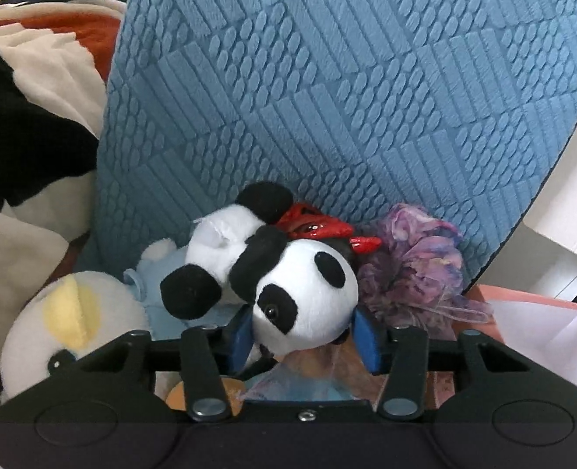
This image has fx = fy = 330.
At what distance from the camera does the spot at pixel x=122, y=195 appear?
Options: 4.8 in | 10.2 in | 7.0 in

10.2 in

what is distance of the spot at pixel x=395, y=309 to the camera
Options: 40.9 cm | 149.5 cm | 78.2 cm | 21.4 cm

21.4 cm

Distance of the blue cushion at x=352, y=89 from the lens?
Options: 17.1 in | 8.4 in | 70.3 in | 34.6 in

8.4 in

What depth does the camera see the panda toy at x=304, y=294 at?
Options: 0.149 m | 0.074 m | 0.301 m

0.149 m

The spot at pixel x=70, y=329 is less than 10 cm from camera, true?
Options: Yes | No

No

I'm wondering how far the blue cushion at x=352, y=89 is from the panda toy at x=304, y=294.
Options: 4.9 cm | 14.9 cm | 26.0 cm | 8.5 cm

14.9 cm

